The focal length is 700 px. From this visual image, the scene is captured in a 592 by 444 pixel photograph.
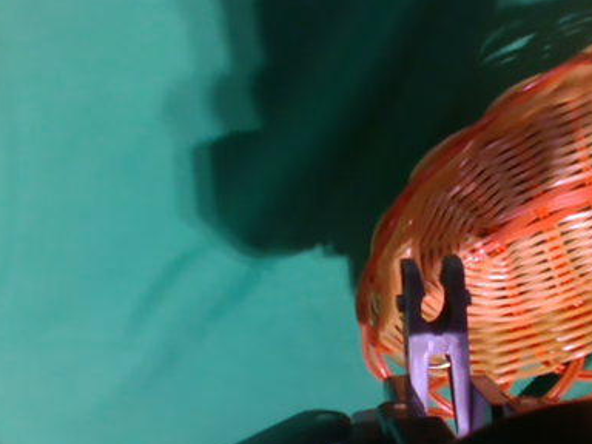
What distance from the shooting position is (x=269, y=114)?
9.33 inches

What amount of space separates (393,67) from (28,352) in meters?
0.17

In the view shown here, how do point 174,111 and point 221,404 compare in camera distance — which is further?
point 221,404

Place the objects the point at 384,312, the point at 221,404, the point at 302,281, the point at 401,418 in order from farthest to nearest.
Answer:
the point at 221,404
the point at 302,281
the point at 384,312
the point at 401,418

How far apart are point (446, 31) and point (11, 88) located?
0.14 m

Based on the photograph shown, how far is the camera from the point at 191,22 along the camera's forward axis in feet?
0.71

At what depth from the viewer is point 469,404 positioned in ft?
0.52

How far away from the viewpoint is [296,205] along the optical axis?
25.6cm

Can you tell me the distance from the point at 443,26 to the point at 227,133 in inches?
3.19

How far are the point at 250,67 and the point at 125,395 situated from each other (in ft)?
0.47

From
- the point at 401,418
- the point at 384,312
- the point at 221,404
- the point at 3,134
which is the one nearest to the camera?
the point at 401,418

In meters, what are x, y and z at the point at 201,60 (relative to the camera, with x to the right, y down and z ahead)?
(-0.030, -0.051, 0.223)

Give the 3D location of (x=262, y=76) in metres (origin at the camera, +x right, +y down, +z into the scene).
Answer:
(-0.011, -0.048, 0.230)

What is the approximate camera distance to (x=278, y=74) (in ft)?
0.76

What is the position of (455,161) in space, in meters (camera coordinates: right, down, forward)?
(0.055, -0.021, 0.237)

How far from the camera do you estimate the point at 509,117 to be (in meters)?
0.22

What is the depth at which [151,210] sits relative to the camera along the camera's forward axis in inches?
9.64

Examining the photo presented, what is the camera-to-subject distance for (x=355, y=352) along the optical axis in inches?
11.69

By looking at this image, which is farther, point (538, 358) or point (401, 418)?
point (538, 358)

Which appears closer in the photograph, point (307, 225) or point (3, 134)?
point (3, 134)

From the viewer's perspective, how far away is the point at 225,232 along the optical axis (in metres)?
0.26

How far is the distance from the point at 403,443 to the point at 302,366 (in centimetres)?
17.2

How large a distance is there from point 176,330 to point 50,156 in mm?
83
